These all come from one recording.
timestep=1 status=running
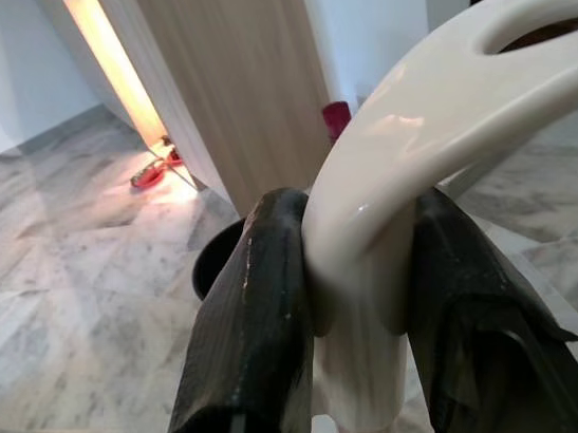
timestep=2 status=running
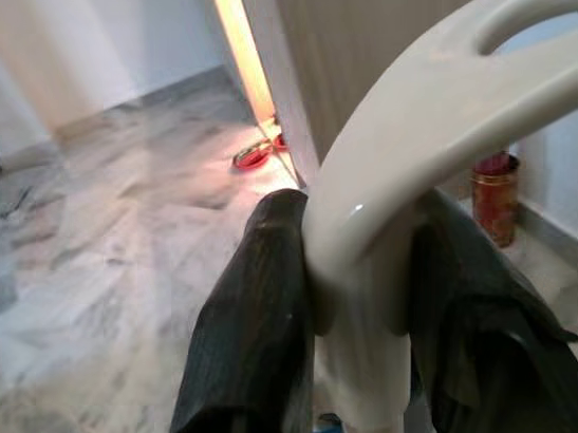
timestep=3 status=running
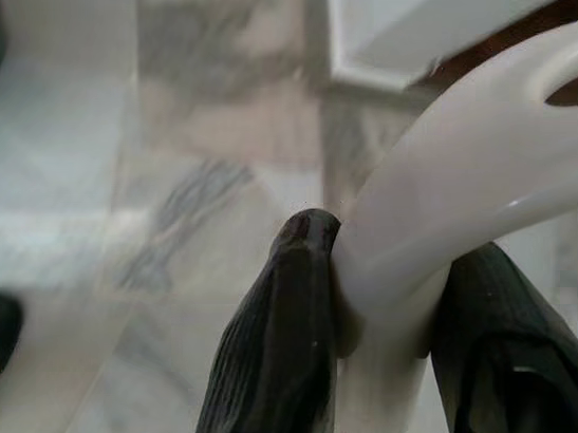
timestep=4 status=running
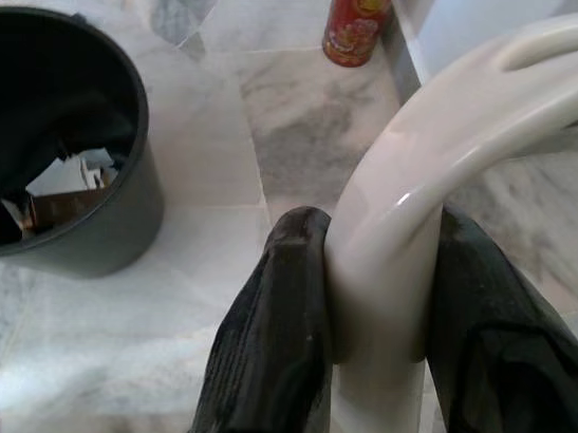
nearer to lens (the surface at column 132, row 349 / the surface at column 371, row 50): the surface at column 132, row 349
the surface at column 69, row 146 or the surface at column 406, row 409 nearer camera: the surface at column 406, row 409
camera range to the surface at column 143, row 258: 68.5 centimetres
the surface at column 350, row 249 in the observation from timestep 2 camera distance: 6.3 centimetres
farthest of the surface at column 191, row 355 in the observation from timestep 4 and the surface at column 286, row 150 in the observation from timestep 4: the surface at column 286, row 150 in the observation from timestep 4
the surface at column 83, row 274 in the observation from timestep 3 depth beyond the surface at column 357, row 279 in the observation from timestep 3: 56.2 centimetres
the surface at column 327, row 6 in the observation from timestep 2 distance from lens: 87.2 centimetres
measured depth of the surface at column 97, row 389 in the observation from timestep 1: 113.3 centimetres
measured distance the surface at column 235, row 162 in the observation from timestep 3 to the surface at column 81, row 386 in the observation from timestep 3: 40.5 centimetres
